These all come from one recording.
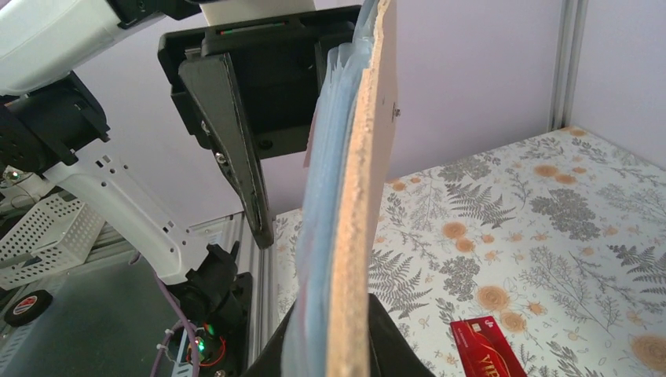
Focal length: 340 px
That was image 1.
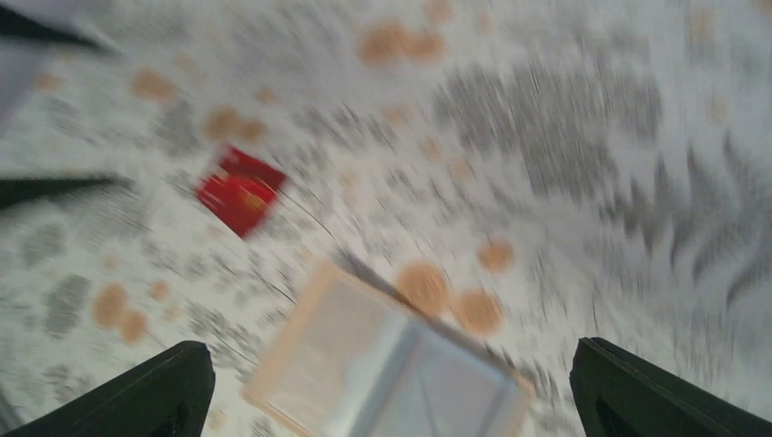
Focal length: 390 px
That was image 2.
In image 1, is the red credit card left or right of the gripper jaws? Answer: right
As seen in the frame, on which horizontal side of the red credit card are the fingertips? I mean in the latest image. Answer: right
